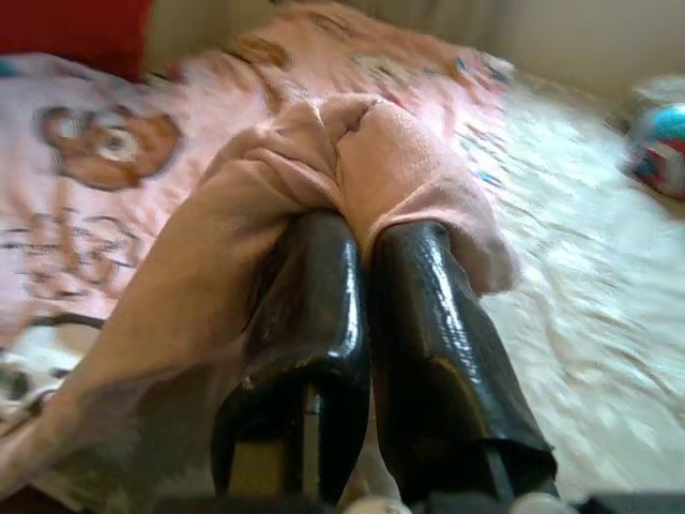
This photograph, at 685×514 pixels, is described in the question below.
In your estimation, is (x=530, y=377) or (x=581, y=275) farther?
(x=581, y=275)

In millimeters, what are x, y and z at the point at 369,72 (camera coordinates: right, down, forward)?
(77, -436, 1015)

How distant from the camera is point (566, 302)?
0.616m

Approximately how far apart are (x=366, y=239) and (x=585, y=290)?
0.683m

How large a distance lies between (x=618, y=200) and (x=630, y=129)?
392 mm

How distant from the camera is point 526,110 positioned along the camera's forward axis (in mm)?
1130

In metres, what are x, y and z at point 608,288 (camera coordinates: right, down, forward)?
(0.428, 0.054, 0.664)

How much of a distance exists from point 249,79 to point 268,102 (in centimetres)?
9.3

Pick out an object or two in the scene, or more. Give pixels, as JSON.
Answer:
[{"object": "pink blanket", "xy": [267, 160]}]

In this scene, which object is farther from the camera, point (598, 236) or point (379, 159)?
point (598, 236)

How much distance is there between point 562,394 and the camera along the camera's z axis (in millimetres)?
492

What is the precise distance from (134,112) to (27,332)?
1.311ft

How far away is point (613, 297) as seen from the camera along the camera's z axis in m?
0.652

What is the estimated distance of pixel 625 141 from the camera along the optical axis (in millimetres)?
1124

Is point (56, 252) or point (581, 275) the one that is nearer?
point (56, 252)

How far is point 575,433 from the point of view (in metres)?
0.456

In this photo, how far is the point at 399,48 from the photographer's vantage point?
1181 mm

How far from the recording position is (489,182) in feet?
2.582
